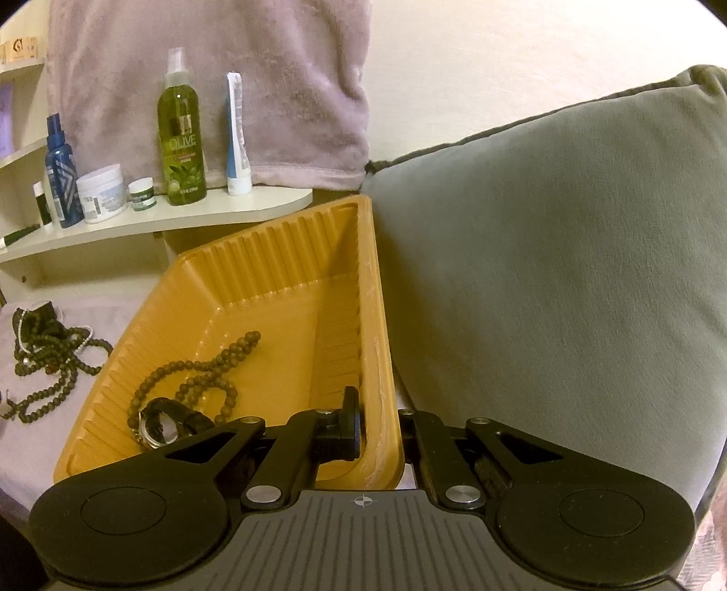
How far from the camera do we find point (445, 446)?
0.075 meters

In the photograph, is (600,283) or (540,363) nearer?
(600,283)

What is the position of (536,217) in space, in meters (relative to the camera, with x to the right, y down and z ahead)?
(0.092, -0.052, 0.158)

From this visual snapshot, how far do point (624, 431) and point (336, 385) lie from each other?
0.536 feet

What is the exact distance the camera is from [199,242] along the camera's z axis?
1.122 feet

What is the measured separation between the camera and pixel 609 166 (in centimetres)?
12.3

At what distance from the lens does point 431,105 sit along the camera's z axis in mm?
371

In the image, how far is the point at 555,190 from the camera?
0.487 ft

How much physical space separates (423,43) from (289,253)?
1.028ft

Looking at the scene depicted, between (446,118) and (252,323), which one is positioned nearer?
(252,323)

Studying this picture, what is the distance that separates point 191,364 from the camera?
252mm

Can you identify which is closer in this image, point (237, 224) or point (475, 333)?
point (475, 333)

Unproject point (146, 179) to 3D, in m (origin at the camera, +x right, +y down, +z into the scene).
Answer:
(-0.253, -0.159, 0.314)

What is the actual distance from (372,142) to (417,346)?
0.298 meters

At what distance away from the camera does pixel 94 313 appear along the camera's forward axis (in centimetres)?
31.6

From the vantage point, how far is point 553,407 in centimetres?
15.1

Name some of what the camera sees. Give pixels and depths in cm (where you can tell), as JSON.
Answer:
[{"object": "green olive bottle", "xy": [182, 132], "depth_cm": 27.8}, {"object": "bead necklace", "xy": [205, 368]}, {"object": "watch", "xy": [159, 425], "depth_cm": 16.6}, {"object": "grey cushion", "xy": [545, 273], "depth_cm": 15.4}, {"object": "mauve towel", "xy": [218, 82], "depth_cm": 28.1}]

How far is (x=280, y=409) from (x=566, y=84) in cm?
54.7
